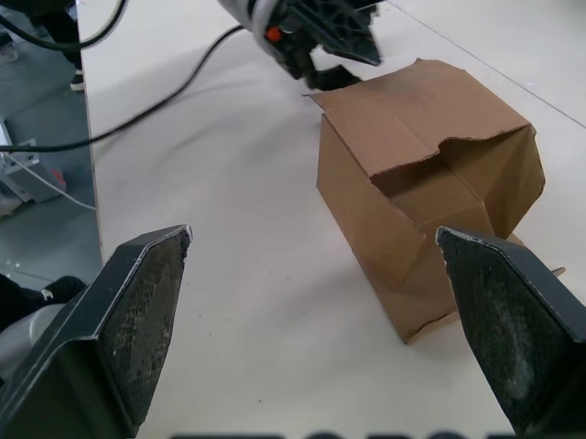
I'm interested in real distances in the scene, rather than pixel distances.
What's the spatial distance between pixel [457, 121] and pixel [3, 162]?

1159 mm.

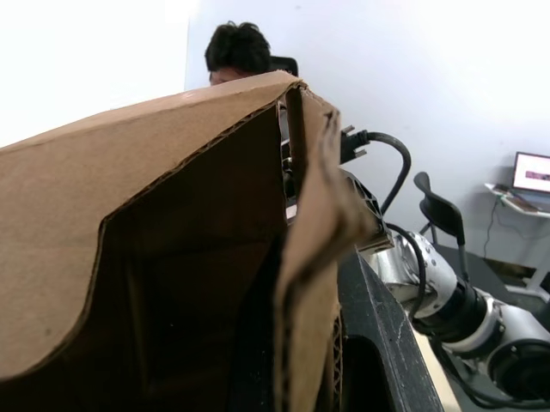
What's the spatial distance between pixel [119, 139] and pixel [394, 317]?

65 mm.

